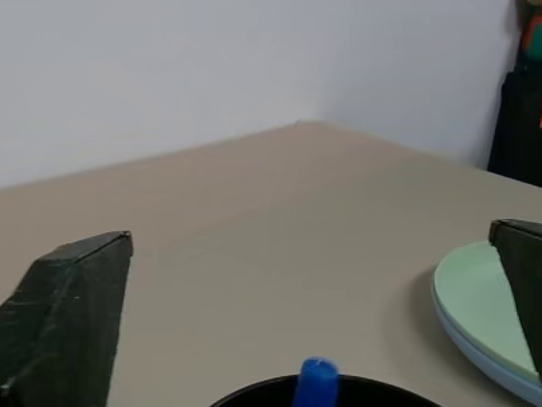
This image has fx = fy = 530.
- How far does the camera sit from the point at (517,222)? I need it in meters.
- Depth: 0.100 meters.
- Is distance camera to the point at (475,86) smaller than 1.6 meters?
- Yes
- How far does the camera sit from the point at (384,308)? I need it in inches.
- Maybe 14.9 inches.
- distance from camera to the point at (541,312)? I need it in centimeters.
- Approximately 8.8 centimeters.
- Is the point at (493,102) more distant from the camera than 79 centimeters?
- Yes
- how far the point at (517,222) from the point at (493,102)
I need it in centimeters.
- Looks like 115.9 centimeters.
